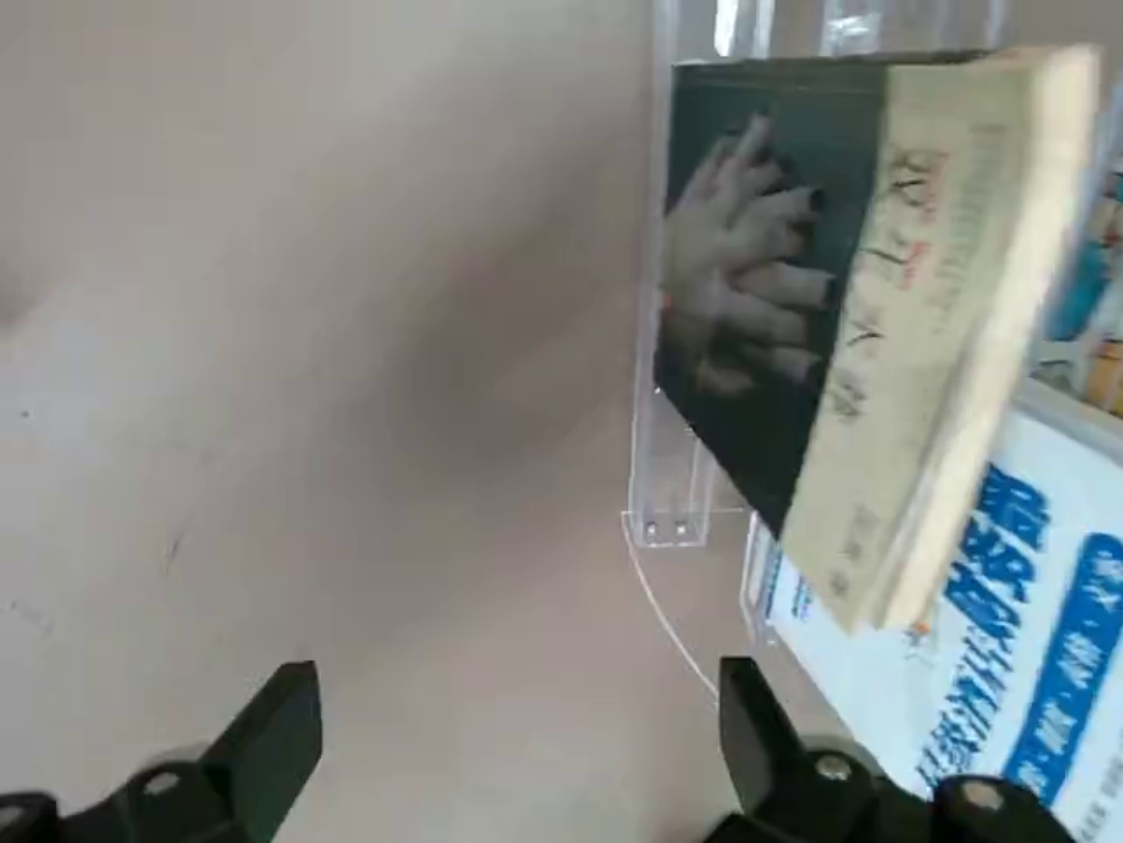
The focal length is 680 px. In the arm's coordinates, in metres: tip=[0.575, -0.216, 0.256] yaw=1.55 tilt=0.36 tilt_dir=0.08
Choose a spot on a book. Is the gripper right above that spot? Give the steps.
Book: pixel (772, 299)
Spot straight below the gripper: (532, 318)
Error right in the image ≈ 0.093 m
Error up in the image ≈ 0.045 m
Image right, in the arm's axes = (cos(yaw), sin(yaw)) = (cos(1.55), sin(1.55)) = (0.021, 1.000)
Image up, in the arm's axes = (-sin(yaw), cos(yaw)) = (-1.000, 0.021)
Move = error right × image right + error up × image up = 0.093 × (0.021, 1.000) + 0.045 × (-1.000, 0.021) = (-0.043, 0.094) m
Target = tip + move = (0.575, -0.216) + (-0.043, 0.094) = (0.532, -0.122) m
Length of the move = √((-0.043)² + 0.094²) = 0.103 m
Lined up (within 0.02 m)? 0.103 ≥ 0.02, so no
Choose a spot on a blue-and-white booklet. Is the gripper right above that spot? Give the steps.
Blue-and-white booklet: pixel (983, 596)
Spot straight below the gripper: (532, 318)
Error right in the image ≈ 0.143 m
Error up in the image ≈ -0.027 m
Image right, in the arm's axes = (cos(yaw), sin(yaw)) = (cos(1.55), sin(1.55)) = (0.021, 1.000)
Image up, in the arm's axes = (-sin(yaw), cos(yaw)) = (-1.000, 0.021)
Move = error right × image right + error up × image up = 0.143 × (0.021, 1.000) + (-0.027) × (-1.000, 0.021) = (0.030, 0.142) m
Target = tip + move = (0.575, -0.216) + (0.030, 0.142) = (0.605, -0.074) m
Length of the move = √(0.030² + 0.142²) = 0.145 m
Lined up (within 0.02 m)? 0.145 ≥ 0.02, so no
